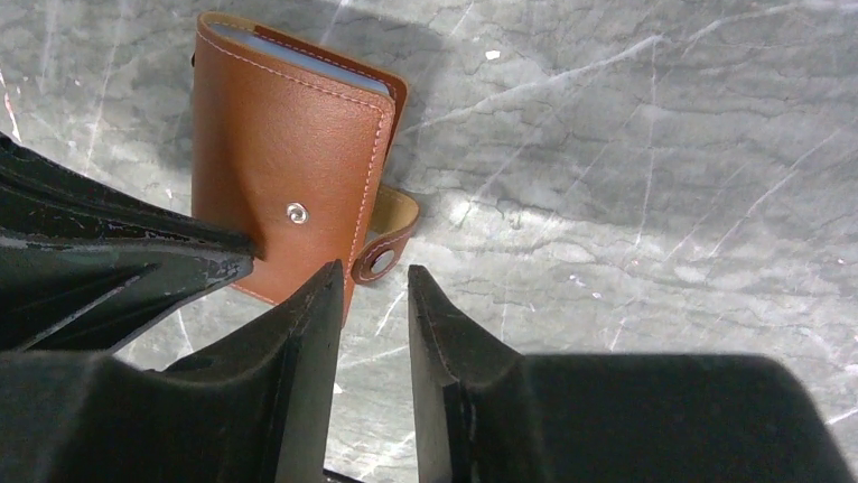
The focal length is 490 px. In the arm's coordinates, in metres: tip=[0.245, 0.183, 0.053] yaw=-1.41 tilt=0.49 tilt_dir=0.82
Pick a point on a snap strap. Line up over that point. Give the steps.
Snap strap: pixel (383, 253)
Where the gripper would land: (407, 220)
Offset right in the picture ≈ -0.006 m
Offset up in the picture ≈ -0.011 m
Picture right, in the arm's axes = (cos(yaw), sin(yaw)) = (cos(-1.41), sin(-1.41)) = (0.160, -0.987)
Picture up, in the arm's axes = (-sin(yaw), cos(yaw)) = (0.987, 0.160)
Move = offset right × picture right + offset up × picture up = -0.006 × (0.160, -0.987) + (-0.011) × (0.987, 0.160) = (-0.012, 0.004) m
Goal = tip + move = (0.245, 0.183) + (-0.012, 0.004) = (0.233, 0.187) m
Distance to move = √((-0.012)² + 0.004²) = 0.013 m
Lined up before moving (within 0.02 m)? 0.013 < 0.02, so yes
